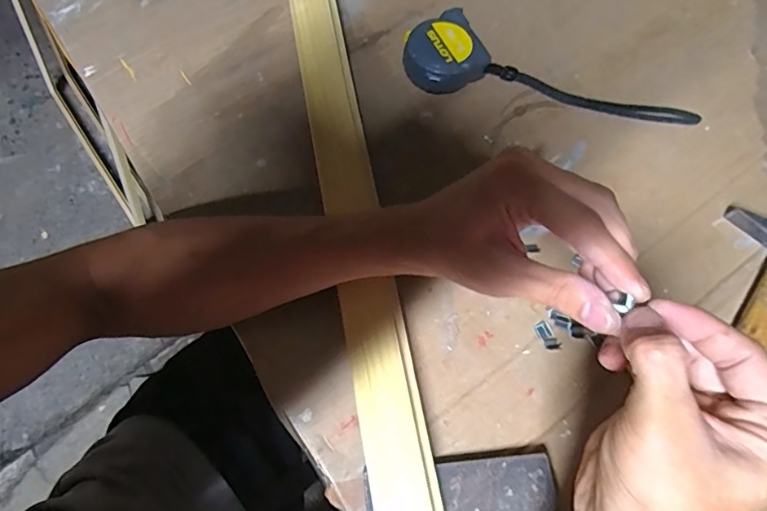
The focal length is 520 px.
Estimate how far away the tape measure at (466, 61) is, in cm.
42.9
